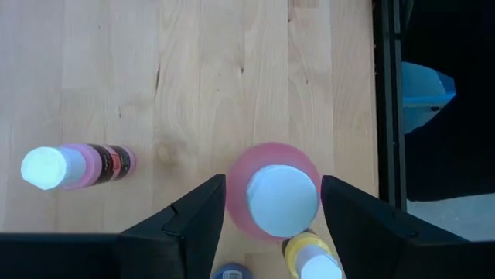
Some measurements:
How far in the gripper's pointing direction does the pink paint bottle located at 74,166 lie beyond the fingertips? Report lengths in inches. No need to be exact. Something like 2 in.
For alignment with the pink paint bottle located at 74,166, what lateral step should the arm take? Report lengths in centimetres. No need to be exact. Approximately 13 cm left.
